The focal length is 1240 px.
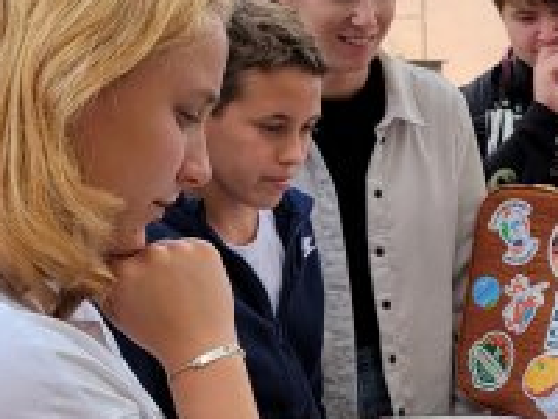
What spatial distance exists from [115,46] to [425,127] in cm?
146

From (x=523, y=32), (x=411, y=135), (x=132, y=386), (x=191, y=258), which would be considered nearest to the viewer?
(x=132, y=386)

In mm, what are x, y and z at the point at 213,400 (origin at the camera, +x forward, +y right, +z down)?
(1126, -58, 173)

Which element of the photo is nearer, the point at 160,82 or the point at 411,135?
the point at 160,82

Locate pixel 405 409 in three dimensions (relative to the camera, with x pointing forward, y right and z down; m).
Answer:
(2.34, 0.24, 0.38)

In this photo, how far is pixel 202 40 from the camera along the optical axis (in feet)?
3.50

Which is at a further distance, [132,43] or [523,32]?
[523,32]

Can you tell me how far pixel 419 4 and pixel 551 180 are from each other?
13.1m

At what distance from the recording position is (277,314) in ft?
6.69

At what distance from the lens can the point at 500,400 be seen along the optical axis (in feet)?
7.46

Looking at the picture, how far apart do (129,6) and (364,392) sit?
4.67ft

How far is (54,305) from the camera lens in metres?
1.07

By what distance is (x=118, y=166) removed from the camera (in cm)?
104

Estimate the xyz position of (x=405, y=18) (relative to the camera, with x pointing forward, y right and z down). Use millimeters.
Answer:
(15588, 1606, -2393)

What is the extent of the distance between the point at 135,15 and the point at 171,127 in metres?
0.10

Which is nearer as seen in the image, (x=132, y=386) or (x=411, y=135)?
(x=132, y=386)

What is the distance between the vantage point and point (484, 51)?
16245mm

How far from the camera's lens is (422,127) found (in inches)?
94.0

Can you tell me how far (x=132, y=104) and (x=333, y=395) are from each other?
1.31m

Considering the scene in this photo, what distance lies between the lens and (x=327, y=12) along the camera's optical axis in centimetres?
236

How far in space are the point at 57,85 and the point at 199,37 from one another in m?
0.14

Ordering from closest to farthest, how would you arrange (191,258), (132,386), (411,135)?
(132,386), (191,258), (411,135)

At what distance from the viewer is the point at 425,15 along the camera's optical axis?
15822 millimetres
